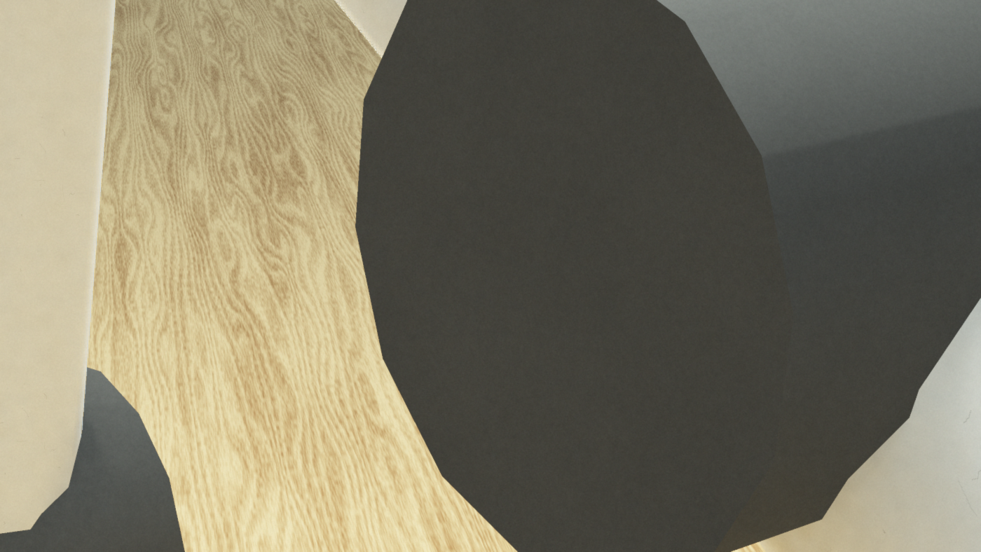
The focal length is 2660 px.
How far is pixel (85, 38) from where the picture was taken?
63.7 cm.

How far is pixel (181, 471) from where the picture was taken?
128.0 cm.

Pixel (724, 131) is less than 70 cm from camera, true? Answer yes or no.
Yes.

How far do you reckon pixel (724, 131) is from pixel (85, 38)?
33.2 cm.

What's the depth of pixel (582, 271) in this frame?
36.0 cm.

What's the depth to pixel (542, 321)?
36.8 cm.

